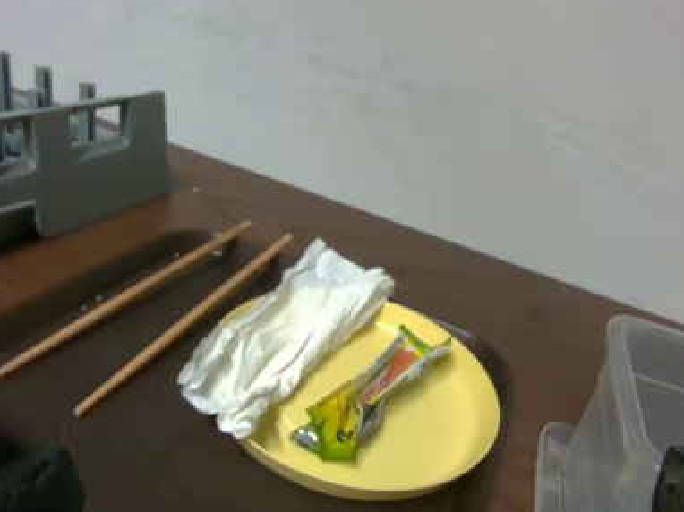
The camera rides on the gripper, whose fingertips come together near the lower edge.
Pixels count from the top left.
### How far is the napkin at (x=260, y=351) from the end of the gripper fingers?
The fingertips are 26.8cm from the napkin at (x=260, y=351).

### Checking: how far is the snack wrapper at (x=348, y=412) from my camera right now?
The camera is 33.7cm from the snack wrapper at (x=348, y=412).

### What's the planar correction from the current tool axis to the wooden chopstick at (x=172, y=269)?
The sideways and vertical offset from the gripper's axis to the wooden chopstick at (x=172, y=269) is 14.1cm left and 9.8cm down.

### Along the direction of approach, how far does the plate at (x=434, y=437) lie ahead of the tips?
20.8cm forward.

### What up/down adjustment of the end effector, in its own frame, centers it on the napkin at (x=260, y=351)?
For the arm to point straight at the napkin at (x=260, y=351), its up/down shift in the tool frame is 11.4cm down.

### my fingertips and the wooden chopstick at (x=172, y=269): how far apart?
That's about 36.5cm.

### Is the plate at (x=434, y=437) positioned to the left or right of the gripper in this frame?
Going by the photo, right.

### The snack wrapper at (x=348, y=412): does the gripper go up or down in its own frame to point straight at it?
In the tool frame, the vertical direction toward the snack wrapper at (x=348, y=412) is down.

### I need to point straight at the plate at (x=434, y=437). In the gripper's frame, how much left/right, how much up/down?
To center the plate at (x=434, y=437) on the tool axis, the gripper moves 4.3cm right and 15.8cm down.

